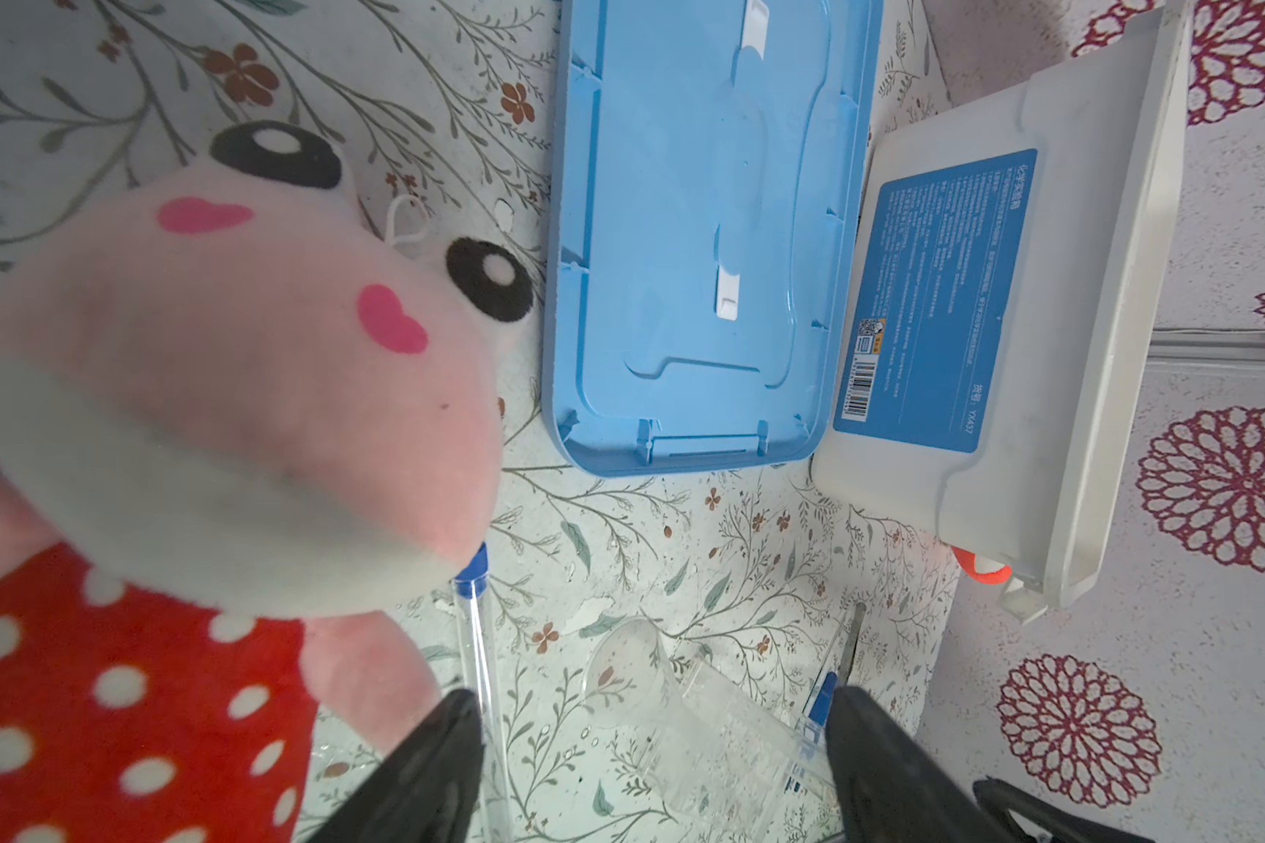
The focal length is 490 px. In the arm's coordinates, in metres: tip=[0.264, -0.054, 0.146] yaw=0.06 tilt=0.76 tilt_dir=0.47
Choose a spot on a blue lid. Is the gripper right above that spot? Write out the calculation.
Blue lid: pixel (714, 99)
Going straight down, the gripper lands at: (420, 515)
Gap right in the image ≈ 0.162 m
Gap up in the image ≈ 0.186 m
Image right, in the arm's axes = (cos(yaw), sin(yaw)) = (cos(0.06), sin(0.06)) = (0.998, 0.060)
Image up, in the arm's axes = (-sin(yaw), cos(yaw)) = (-0.060, 0.998)
Move = gap right × image right + gap up × image up = 0.162 × (0.998, 0.060) + 0.186 × (-0.060, 0.998) = (0.151, 0.195) m
Target = tip + move = (0.264, -0.054) + (0.151, 0.195) = (0.415, 0.141) m
Distance to move = √(0.151² + 0.195²) = 0.247 m
Lined up (within 0.02 m)? 0.247 ≥ 0.02, so no
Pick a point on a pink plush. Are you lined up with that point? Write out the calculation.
Pink plush: pixel (251, 434)
Going straight down, the gripper lands at: (420, 515)
Gap right in the image ≈ -0.052 m
Gap up in the image ≈ 0.049 m
Image right, in the arm's axes = (cos(yaw), sin(yaw)) = (cos(0.06), sin(0.06)) = (0.998, 0.060)
Image up, in the arm's axes = (-sin(yaw), cos(yaw)) = (-0.060, 0.998)
Move = gap right × image right + gap up × image up = -0.052 × (0.998, 0.060) + 0.049 × (-0.060, 0.998) = (-0.055, 0.046) m
Target = tip + move = (0.264, -0.054) + (-0.055, 0.046) = (0.209, -0.008) m
Distance to move = √((-0.055)² + 0.046²) = 0.072 m
Lined up (within 0.02 m)? 0.072 ≥ 0.02, so no
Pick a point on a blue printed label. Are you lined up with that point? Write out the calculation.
Blue printed label: pixel (949, 217)
Going straight down, the gripper lands at: (420, 515)
Gap right in the image ≈ 0.331 m
Gap up in the image ≈ 0.142 m
Image right, in the arm's axes = (cos(yaw), sin(yaw)) = (cos(0.06), sin(0.06)) = (0.998, 0.060)
Image up, in the arm's axes = (-sin(yaw), cos(yaw)) = (-0.060, 0.998)
Move = gap right × image right + gap up × image up = 0.331 × (0.998, 0.060) + 0.142 × (-0.060, 0.998) = (0.322, 0.162) m
Target = tip + move = (0.264, -0.054) + (0.322, 0.162) = (0.586, 0.108) m
Distance to move = √(0.322² + 0.162²) = 0.360 m
Lined up (within 0.02 m)? 0.360 ≥ 0.02, so no
